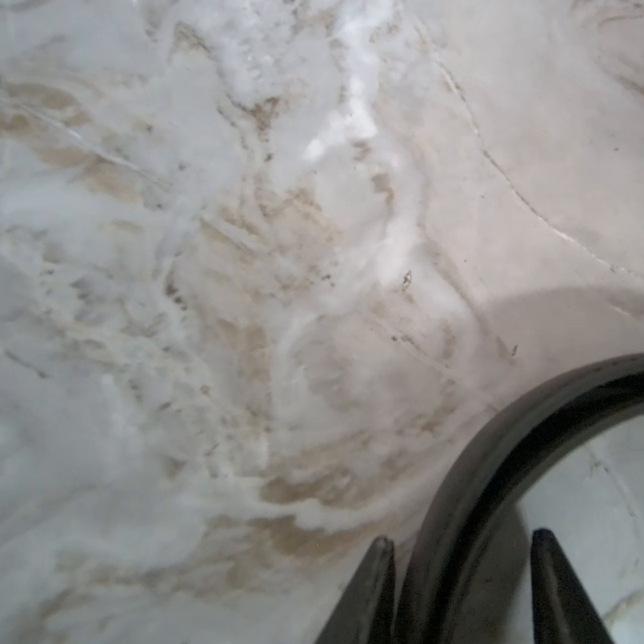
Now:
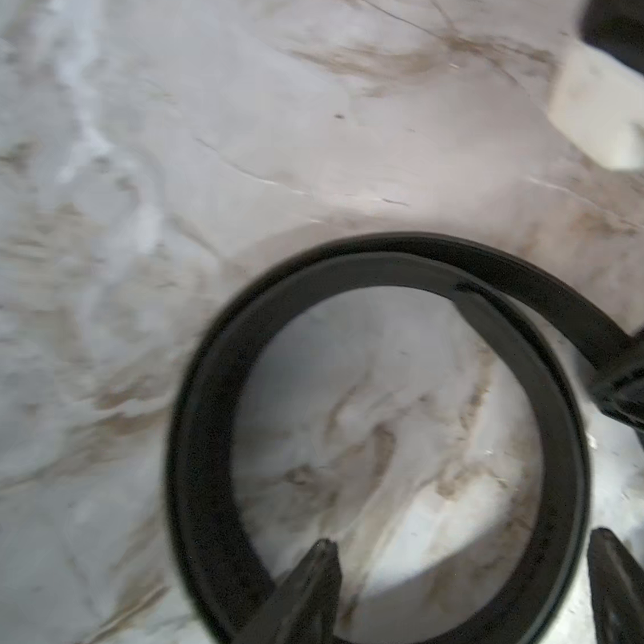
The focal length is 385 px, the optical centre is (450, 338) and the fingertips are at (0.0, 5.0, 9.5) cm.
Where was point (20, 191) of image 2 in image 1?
[253, 155]
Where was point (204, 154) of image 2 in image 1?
[489, 175]
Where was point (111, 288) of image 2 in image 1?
[328, 320]
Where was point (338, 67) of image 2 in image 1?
out of view
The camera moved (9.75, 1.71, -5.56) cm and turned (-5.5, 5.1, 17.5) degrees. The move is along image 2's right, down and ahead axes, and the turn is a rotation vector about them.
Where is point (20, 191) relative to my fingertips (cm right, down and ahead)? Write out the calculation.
In image 1: (253, 155)
Lens distortion: small
Without the rotation = (253, 155) rotated by (5.5, -5.1, -17.5) degrees = (139, 178)
Parallax in x = 139 - 20 = 119 px
Pixels from centre = 139 - 450 = -311 px
Depth = (focal length * move right - pixels from centre * move ahead) / parallax = (385 * 9.75 - (-311) * (-5.56)) / 119 = (3753.75 - 1729.16) / 119 = 2024.59 / 119 = 17.0 cm
Right of the camera: about -18.9 cm
Down from the camera: about -6.1 cm
From the fingertips = (right, down, depth) - fingertips = (-18.9, -6.1, 17.0) - (0.0, 5.0, 9.5) = (-18.9, -11.1, 7.5) cm
Between the fingers? no
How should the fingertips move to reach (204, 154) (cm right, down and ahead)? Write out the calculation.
In image 1: (489, 175)
Lens distortion: small
Without the rotation = (489, 175) rotated by (5.5, -5.1, -17.5) degrees = (397, 131)
Parallax in x = 397 - 204 = 193 px
Pixels from centre = 397 - 450 = -53 px
Depth = (focal length * move right - pixels from centre * move ahead) / parallax = (385 * 9.75 - (-53) * (-5.56)) / 193 = (3753.75 - 294.68) / 193 = 3459.07 / 193 = 17.9 cm
Right of the camera: about -11.4 cm
Down from the camera: about -8.0 cm
From the fingertips = (right, down, depth) - fingertips = (-11.4, -8.0, 17.9) - (0.0, 5.0, 9.5) = (-11.4, -13.0, 8.4) cm
Between the fingers? no
